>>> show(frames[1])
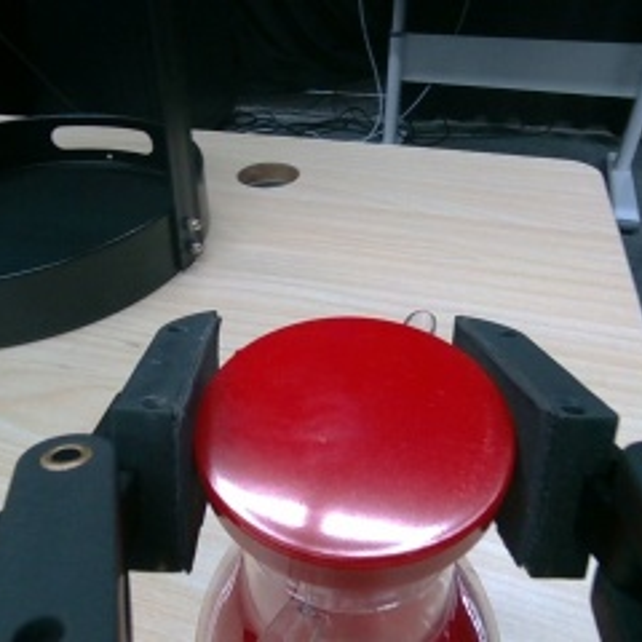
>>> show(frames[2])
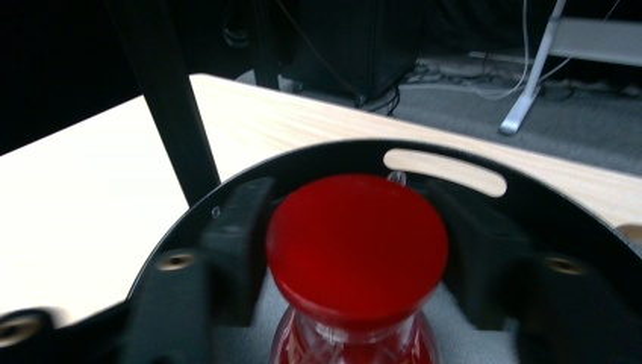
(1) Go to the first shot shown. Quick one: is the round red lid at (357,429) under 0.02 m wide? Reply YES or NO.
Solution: NO
